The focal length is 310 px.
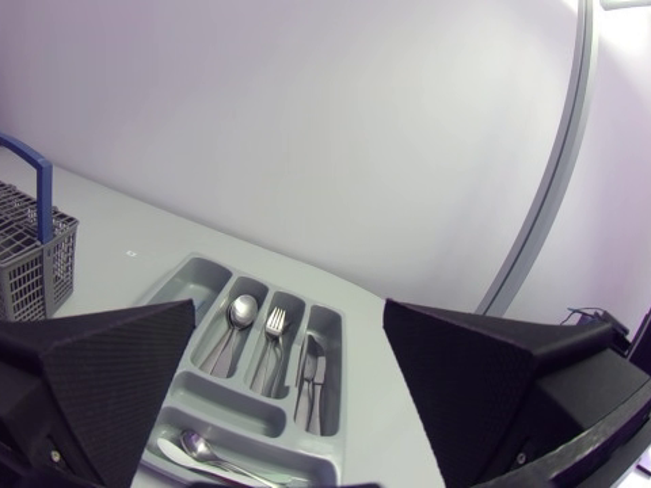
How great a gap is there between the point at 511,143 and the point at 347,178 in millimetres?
517

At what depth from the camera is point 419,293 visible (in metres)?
0.89

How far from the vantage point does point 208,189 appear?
73.8 centimetres

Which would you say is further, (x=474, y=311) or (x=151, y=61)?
(x=474, y=311)

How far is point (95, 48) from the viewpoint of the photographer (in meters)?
0.56

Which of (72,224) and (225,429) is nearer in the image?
(225,429)

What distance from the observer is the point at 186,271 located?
0.47 metres

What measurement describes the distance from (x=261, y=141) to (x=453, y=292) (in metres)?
0.71

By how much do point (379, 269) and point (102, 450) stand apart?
0.83 meters

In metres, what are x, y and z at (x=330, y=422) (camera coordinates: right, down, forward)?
(0.010, 0.210, 0.321)

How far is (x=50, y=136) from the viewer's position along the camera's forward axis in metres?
0.62

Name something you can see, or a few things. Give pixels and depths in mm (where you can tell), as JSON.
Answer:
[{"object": "basket", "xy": [0, 244]}, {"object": "organizer", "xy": [186, 277], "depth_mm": 472}]

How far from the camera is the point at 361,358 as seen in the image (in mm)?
519

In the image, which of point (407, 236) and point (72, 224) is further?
point (407, 236)

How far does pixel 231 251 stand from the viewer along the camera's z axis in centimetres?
69.0

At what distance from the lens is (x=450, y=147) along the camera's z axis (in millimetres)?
751

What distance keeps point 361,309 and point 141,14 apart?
96.2 centimetres

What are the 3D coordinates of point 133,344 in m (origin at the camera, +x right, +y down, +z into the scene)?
(-0.043, 0.024, 0.058)
